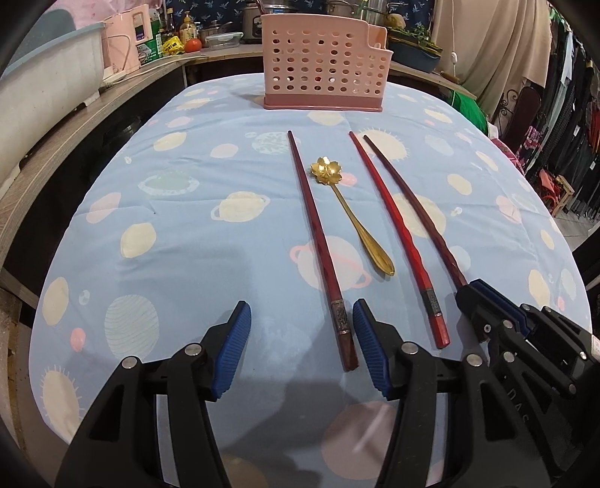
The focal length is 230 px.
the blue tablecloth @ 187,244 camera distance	15.0 centimeters.
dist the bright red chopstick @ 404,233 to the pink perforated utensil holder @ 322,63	25.1 centimeters.
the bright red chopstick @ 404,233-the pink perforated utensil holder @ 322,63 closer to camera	The bright red chopstick.
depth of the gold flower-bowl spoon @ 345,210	17.5 centimeters.
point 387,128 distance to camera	26.6 centimeters.
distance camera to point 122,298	12.2 centimeters.
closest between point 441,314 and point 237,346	Point 237,346.
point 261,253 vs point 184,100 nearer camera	Point 261,253.
